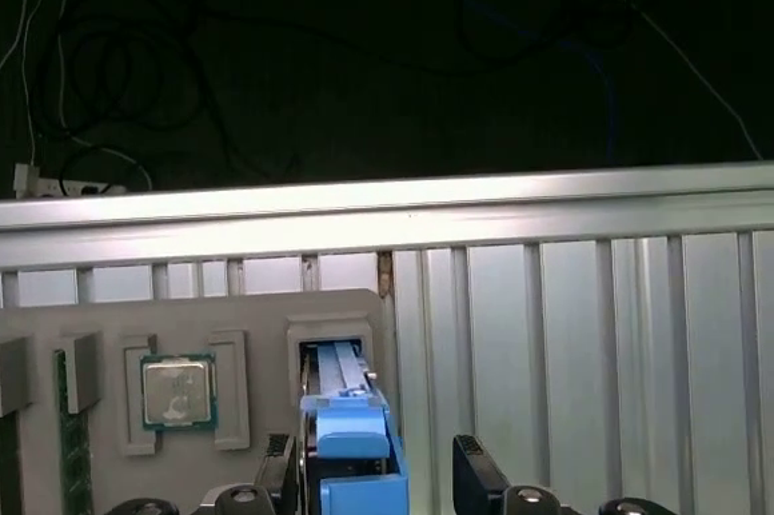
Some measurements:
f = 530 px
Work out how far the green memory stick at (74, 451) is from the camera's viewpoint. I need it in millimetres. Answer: Roughly 255 mm
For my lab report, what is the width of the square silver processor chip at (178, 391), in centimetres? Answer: Roughly 3.6 cm
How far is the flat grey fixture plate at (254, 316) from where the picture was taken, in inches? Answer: Roughly 10.8 in
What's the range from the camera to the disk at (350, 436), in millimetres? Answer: Roughly 130 mm
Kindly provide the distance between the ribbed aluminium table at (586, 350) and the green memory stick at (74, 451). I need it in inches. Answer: Roughly 10.6 in
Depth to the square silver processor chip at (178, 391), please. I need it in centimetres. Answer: Roughly 26.0 cm
